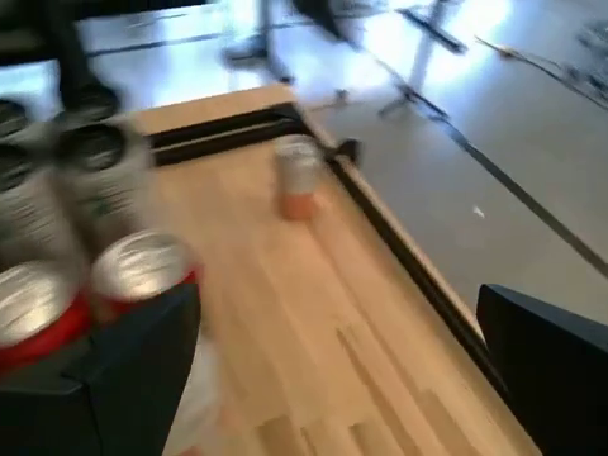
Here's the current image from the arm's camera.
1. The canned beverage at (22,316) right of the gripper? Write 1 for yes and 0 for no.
0
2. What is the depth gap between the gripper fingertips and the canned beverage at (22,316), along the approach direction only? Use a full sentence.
Along where the gripper points, the separation between its tips and the canned beverage at (22,316) is 0.104 m.
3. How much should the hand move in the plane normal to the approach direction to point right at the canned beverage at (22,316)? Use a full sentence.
The in-plane displacement from the gripper axis to the canned beverage at (22,316) amounts to 0.176 m left and 0.074 m down.
